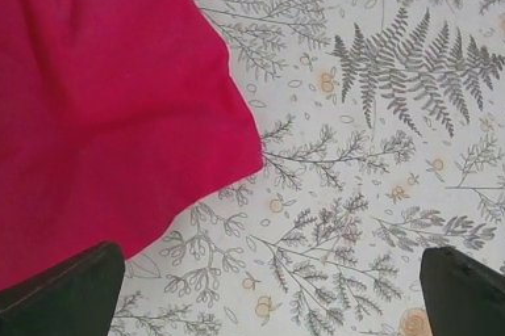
[request] How much more forward travel do the fingers need to be level with the magenta cloth at [90, 112]?
[reply] roughly 125 millimeters
[request] can u tell if the magenta cloth at [90, 112] is left or right of gripper
[reply] left
